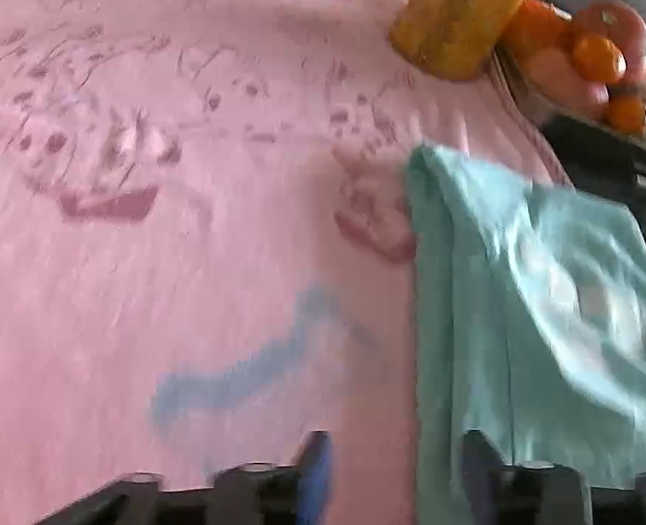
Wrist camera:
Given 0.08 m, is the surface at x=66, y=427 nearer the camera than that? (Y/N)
N.
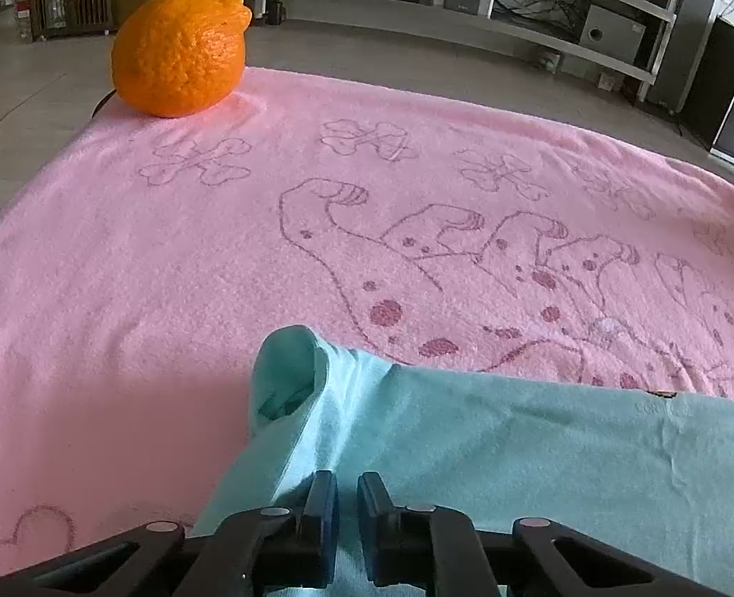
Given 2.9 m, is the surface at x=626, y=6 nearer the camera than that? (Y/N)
Y.
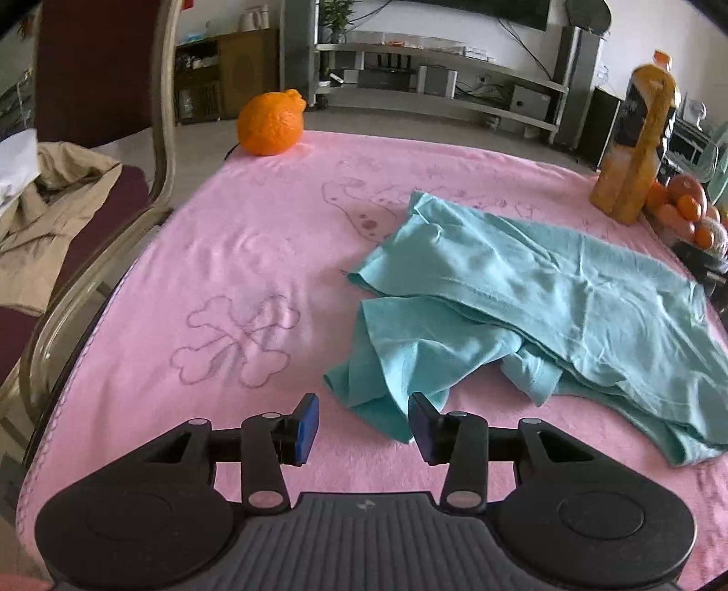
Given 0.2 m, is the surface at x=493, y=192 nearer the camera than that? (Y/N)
N.
